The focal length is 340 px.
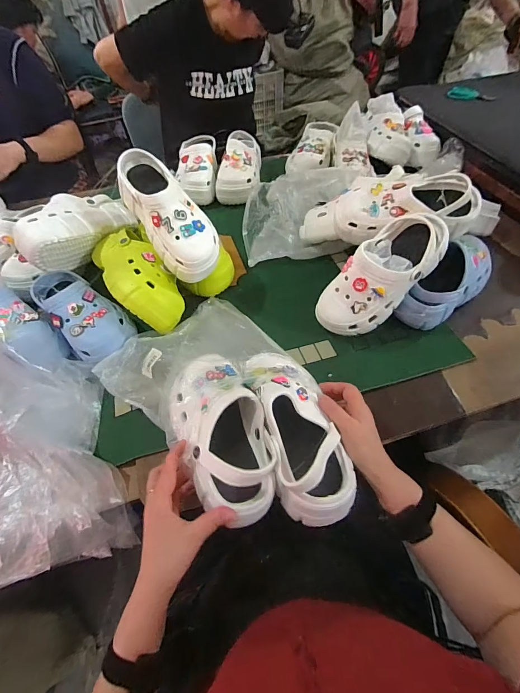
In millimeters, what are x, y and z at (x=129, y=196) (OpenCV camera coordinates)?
(-239, -274, 618)

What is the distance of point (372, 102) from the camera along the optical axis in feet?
3.600

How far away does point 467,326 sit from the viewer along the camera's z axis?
2.244ft

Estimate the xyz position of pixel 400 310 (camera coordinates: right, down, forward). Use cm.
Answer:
(26.8, -6.9, 64.5)

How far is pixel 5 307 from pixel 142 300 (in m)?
0.249

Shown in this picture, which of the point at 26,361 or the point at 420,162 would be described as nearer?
the point at 26,361

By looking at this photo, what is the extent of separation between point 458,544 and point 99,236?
2.573 feet

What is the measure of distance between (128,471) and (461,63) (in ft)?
8.762

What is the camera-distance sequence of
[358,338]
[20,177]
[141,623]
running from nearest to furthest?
[141,623], [358,338], [20,177]

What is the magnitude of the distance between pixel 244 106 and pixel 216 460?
4.192 feet

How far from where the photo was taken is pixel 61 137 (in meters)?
1.091

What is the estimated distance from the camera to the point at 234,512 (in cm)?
38.0

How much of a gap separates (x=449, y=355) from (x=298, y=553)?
43.9 cm

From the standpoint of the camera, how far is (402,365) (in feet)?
2.058

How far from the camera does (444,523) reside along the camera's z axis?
39.9cm

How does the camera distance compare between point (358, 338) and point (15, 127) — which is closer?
point (358, 338)

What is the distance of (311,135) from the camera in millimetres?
1051

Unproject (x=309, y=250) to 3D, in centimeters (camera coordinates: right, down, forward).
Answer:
(11.9, -23.1, 81.0)

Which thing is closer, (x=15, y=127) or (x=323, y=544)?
(x=323, y=544)

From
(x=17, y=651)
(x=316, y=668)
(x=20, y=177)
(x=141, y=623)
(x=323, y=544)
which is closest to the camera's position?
(x=316, y=668)

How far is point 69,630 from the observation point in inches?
36.63

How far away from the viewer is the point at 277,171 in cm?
107.6

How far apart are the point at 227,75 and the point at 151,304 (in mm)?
972
